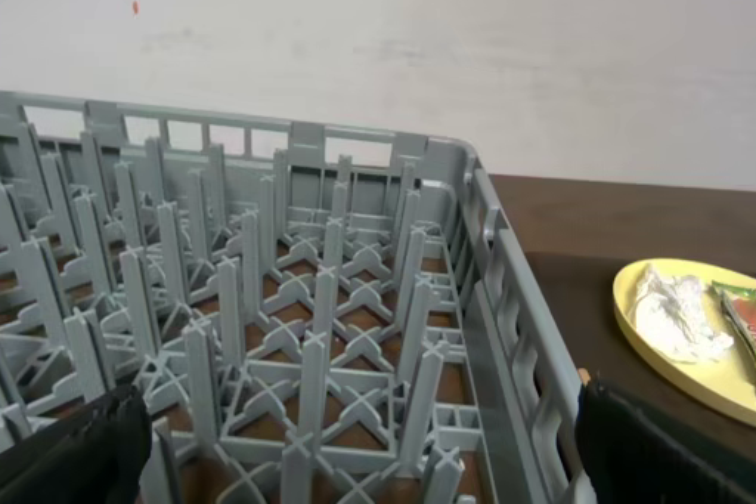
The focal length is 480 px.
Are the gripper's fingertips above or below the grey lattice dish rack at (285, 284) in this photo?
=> below
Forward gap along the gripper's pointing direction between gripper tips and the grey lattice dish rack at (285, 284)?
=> about 23.9 cm
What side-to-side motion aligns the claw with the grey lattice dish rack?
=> 5.3 cm to the left
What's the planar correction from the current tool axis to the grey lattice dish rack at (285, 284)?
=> 5.3 cm to the left; 11.8 cm down
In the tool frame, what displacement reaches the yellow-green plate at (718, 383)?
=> 25.5 cm to the right; 16.7 cm down; 18.6 cm forward
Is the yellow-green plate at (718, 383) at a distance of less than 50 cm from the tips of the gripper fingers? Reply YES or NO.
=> YES
